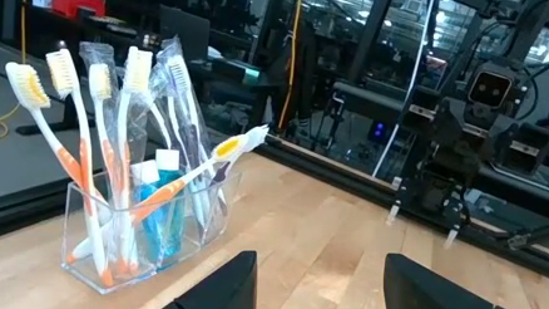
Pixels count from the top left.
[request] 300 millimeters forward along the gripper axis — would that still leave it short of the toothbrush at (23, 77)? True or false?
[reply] False
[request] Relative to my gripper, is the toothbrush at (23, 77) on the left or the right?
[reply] Left
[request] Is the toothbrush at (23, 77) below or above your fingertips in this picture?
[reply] Above
